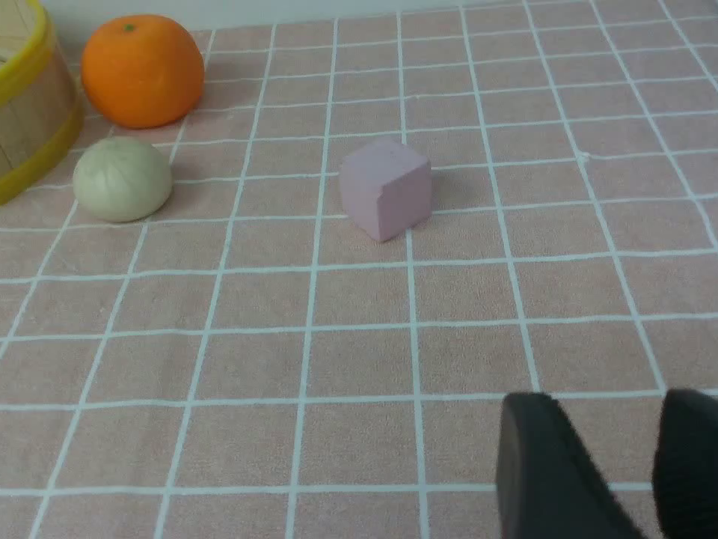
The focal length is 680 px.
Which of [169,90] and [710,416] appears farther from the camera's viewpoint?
[169,90]

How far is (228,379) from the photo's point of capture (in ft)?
0.970

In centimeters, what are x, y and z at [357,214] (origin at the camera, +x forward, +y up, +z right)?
(35.5, 2.9, -0.1)

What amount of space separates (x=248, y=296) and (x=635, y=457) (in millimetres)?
183

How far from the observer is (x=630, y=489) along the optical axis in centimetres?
24.6

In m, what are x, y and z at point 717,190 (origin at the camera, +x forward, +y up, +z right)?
(0.360, 0.041, 0.184)

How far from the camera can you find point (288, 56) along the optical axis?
51.1 cm

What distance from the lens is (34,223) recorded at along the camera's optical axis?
388 millimetres

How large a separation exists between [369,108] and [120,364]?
0.774 feet

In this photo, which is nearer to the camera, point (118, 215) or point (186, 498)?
point (186, 498)

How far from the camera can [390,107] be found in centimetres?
44.7

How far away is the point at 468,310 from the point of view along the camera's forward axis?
12.33 inches

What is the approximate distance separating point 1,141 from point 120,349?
16.7cm

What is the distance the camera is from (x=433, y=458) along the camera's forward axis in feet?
0.855

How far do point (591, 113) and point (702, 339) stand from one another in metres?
0.179

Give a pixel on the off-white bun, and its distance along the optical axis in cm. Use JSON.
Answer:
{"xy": [122, 179], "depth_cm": 36.5}

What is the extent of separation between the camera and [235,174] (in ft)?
1.331

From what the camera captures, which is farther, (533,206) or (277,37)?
(277,37)
